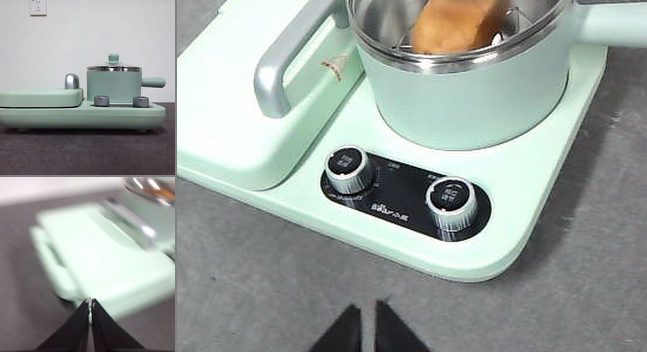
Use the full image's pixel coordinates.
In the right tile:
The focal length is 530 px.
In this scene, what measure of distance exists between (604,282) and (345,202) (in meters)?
0.19

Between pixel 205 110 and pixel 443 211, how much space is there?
8.84 inches

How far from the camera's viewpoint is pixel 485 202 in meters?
0.37

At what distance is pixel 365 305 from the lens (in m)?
0.40

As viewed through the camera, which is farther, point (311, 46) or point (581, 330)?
point (311, 46)

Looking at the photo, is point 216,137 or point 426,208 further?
point 216,137

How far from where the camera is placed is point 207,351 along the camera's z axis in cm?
40.0

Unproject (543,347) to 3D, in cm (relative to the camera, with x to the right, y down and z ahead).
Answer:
(8.7, 11.5, 36.1)

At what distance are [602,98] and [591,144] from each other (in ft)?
0.17

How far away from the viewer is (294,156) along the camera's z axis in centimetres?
41.4

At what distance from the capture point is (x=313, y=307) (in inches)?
16.01

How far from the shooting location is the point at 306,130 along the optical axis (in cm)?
42.1

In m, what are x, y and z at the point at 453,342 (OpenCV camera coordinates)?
(0.029, 0.116, 0.373)

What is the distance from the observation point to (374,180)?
15.68 inches

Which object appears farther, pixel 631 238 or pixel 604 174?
pixel 604 174

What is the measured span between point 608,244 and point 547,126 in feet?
0.32

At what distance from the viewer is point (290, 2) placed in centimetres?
50.1
